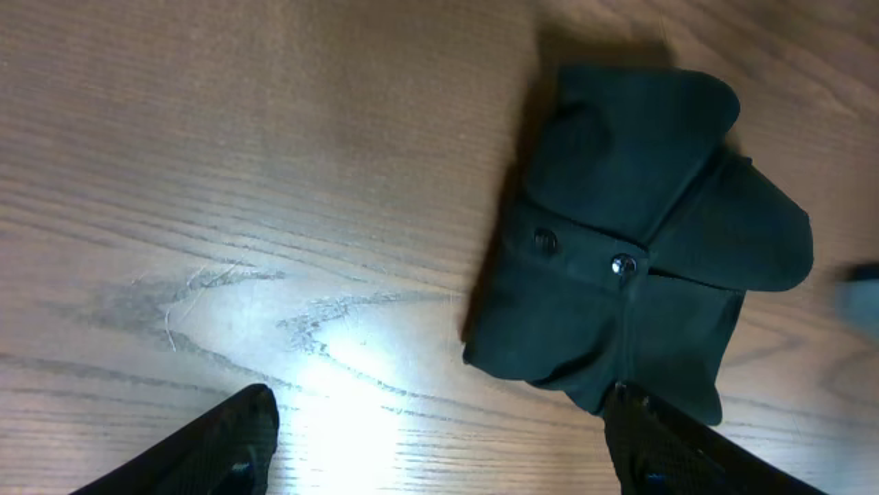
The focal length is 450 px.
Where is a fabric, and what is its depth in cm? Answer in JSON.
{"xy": [639, 194], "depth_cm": 23.0}
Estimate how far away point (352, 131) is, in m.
0.256
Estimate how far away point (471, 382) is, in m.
0.309
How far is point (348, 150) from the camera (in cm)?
25.8
